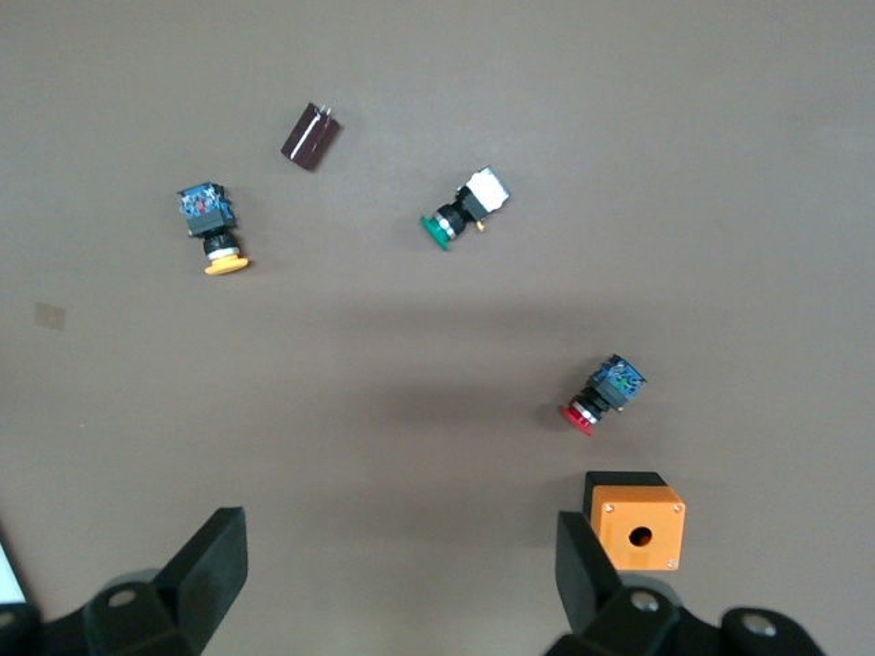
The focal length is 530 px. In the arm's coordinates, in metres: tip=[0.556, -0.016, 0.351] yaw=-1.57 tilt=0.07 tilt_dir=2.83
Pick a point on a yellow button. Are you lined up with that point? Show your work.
Yellow button: at (215, 231)
Going straight down, the gripper lands at: (434, 324)
Error right in the image ≈ -0.198 m
Error up in the image ≈ 0.091 m
Image right, in the arm's axes = (cos(yaw), sin(yaw)) = (cos(-1.57), sin(-1.57)) = (0.001, -1.000)
Image up, in the arm's axes = (-sin(yaw), cos(yaw)) = (1.000, 0.001)
Move = error right × image right + error up × image up = -0.198 × (0.001, -1.000) + 0.091 × (1.000, 0.001) = (0.091, 0.198) m
Goal = tip + move = (0.556, -0.016) + (0.091, 0.198) = (0.647, 0.182) m
Distance to move = √(0.091² + 0.198²) = 0.218 m
Lined up (within 0.02 m)? 0.218 ≥ 0.02, so no
